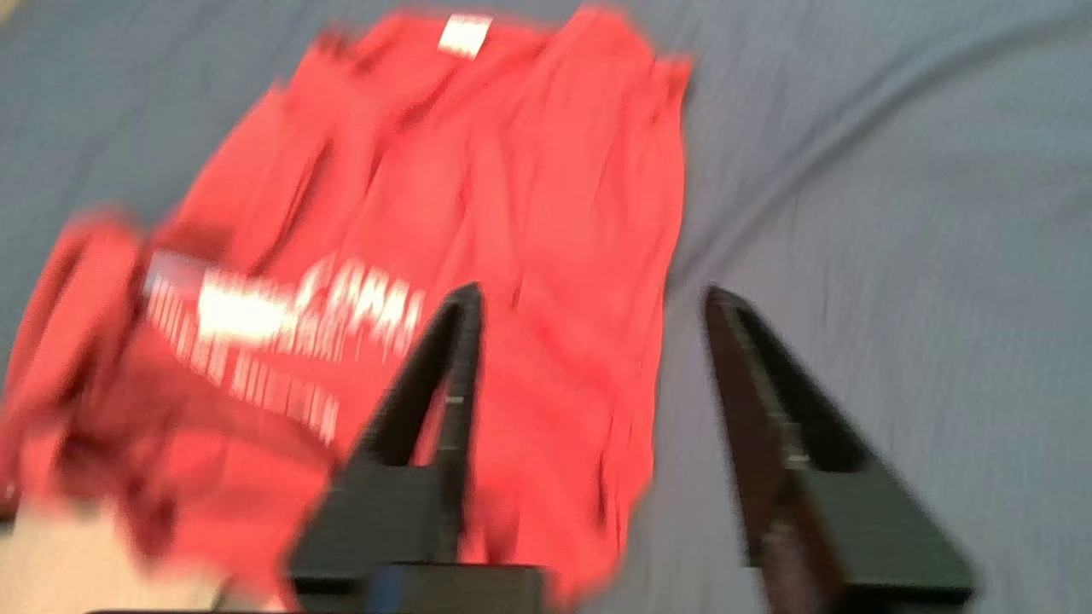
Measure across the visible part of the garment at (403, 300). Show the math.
True size: about 33.7 cm
Opposite edges: (40, 282), (661, 314)
Size in pixels = sqrt((661 - 40)^2 + (314 - 282)^2) = 622 px
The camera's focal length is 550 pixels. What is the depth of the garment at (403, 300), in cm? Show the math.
Distance from the camera = focal length * true size / size in pixels = 550 * 33.7 / 622 = 29.8 cm
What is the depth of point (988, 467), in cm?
23.8
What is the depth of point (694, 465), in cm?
25.7
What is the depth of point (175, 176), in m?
0.351
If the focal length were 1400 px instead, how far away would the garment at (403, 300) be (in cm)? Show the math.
Distance from the camera = focal length * true size / size in pixels = 1400 * 33.7 / 622 = 75.9 cm
